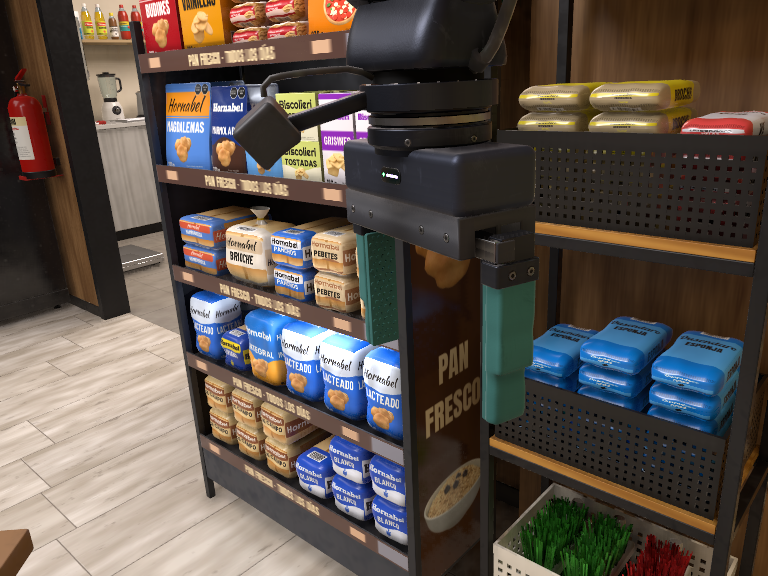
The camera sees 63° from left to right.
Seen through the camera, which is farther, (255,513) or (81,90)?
(81,90)

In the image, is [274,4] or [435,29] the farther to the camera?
[274,4]

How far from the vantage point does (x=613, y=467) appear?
1.027 m

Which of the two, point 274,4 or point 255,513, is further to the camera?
point 255,513

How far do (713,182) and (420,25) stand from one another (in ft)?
2.216

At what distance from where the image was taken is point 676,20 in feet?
3.486

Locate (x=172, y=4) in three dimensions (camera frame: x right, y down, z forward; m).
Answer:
(-0.451, -0.605, 1.345)

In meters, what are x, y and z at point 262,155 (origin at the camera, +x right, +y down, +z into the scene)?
(-0.057, -0.062, 0.294)

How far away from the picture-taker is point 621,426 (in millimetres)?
998

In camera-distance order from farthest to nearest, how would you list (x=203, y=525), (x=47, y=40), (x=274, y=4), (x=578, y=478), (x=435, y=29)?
(x=47, y=40) → (x=203, y=525) → (x=274, y=4) → (x=578, y=478) → (x=435, y=29)

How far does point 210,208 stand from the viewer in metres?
1.688

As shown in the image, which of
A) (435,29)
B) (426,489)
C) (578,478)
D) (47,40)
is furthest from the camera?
(47,40)

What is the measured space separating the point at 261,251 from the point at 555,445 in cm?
73.0

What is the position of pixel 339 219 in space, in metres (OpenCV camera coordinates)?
(-0.100, -0.154, 1.420)

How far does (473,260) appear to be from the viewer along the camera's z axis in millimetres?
1254

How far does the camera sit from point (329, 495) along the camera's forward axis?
1.485 m

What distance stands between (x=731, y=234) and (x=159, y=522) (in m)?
1.602

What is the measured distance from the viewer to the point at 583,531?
1.229 meters

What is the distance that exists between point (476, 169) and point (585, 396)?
0.836 metres

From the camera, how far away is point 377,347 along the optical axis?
1.316 meters

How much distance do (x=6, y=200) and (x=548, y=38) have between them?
3.009 metres

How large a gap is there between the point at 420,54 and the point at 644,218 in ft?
2.301

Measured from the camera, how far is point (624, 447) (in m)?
1.004
